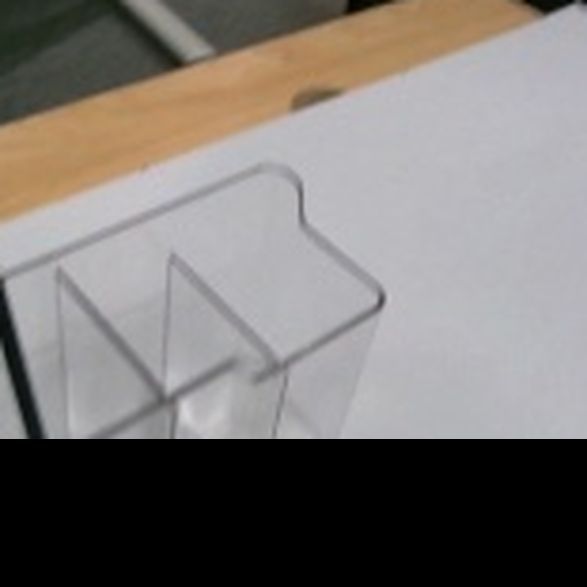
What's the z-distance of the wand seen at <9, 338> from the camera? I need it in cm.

20.4

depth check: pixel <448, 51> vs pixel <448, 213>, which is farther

pixel <448, 51>

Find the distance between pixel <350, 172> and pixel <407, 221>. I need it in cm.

4.5

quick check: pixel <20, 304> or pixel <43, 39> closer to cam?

pixel <20, 304>

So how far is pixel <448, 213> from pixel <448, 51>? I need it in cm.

21.2

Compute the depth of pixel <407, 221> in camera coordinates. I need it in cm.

42.7

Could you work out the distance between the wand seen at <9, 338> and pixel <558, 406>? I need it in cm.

23.9

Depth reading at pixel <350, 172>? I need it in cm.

45.1

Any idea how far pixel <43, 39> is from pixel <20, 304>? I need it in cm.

154.1

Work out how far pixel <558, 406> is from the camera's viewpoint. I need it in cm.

35.0

